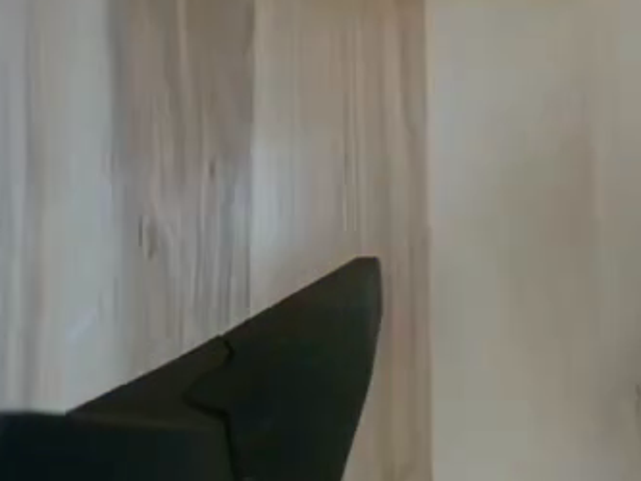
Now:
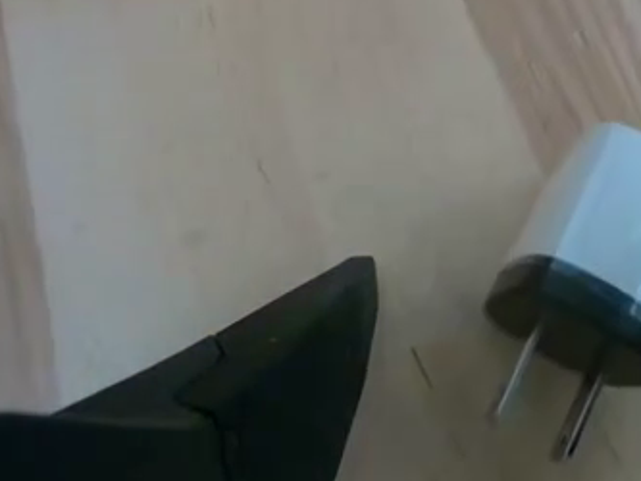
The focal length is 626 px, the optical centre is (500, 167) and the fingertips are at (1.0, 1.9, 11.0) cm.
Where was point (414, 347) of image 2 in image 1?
[638, 383]
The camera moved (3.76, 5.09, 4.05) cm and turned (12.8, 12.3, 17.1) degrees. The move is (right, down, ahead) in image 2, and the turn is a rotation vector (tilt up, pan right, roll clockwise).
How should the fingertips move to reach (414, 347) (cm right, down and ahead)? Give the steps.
Match in image 1: (638, 383)
Lens distortion: small
Corrected for the turn = (638, 383) rotated by (-12.8, -12.3, -17.1) degrees = (592, 507)
Parallax in x = 592 − 414 = 178 px
Pixels from centre = 592 − 500 = 92 px
Depth = (focal length × move right − pixels from centre × move ahead) / parallax = (626 × 3.76 − 92 × 4.05) / 178 = (2353.76 − 372.6) / 178 = 1981.16 / 178 = 11.1 cm
Right of the camera = (x − centre x) × depth / focal length = (414 − 500) × 11.1 / 626 = -1.5 cm
Down from the camera = (y − centre y) × depth / focal length = (347 − 167) × 11.1 / 626 = 3.2 cm
Offset = (right, down, depth) − fingertips = (-1.5, 3.2, 11.1) − (1.0, 1.9, 11.0) = (-2.5, 1.3, 0.1) cm
Would the fingertips close on that exact spot? maybe
